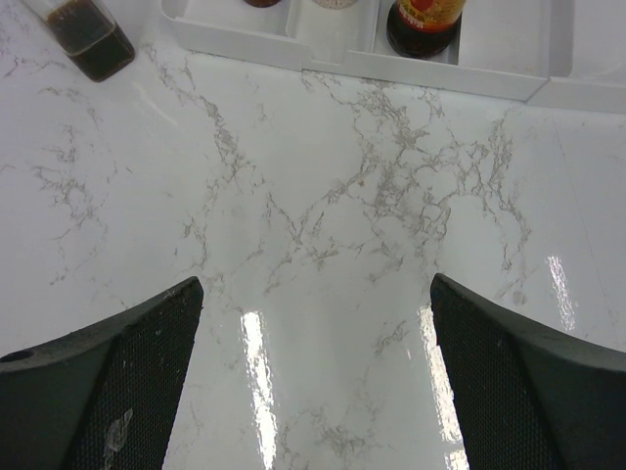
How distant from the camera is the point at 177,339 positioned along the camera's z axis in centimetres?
12.6

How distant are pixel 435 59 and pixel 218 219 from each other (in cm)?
26.4

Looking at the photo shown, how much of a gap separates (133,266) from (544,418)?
0.34 m

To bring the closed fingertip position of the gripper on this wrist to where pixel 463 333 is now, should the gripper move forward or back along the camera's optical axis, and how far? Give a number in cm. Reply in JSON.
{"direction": "back", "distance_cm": 3.4}

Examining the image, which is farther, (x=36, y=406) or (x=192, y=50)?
(x=192, y=50)

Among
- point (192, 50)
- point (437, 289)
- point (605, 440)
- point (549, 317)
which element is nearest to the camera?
point (605, 440)

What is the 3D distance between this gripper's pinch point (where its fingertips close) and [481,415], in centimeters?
7.2

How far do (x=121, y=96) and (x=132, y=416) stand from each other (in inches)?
14.31

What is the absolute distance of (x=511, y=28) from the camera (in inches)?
15.29

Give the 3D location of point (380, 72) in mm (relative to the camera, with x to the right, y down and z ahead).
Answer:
(59, -157, 368)

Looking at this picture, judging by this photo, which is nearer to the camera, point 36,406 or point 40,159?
point 36,406

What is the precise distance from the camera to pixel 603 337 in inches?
13.37

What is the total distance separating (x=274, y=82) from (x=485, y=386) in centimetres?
35.0

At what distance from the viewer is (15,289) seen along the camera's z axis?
0.34m

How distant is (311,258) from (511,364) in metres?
0.27

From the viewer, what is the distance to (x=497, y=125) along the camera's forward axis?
37.4cm

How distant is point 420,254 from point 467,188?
0.259 ft

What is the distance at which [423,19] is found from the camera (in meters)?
0.33

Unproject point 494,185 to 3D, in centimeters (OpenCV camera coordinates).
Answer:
(16.7, -4.8, 36.3)

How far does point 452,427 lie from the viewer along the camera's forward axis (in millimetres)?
325

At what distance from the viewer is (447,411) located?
327 mm

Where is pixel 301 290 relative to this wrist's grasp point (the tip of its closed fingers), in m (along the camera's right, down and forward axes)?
(-0.013, 0.030, 0.194)

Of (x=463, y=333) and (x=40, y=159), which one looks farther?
(x=40, y=159)

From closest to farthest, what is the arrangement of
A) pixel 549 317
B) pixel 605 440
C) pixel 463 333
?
pixel 605 440, pixel 463 333, pixel 549 317

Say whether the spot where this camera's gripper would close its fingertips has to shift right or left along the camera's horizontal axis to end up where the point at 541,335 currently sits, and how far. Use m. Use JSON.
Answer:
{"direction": "right", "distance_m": 0.053}

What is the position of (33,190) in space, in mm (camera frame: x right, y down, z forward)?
(-268, -43, 356)

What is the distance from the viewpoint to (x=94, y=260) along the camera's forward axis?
34.5 cm
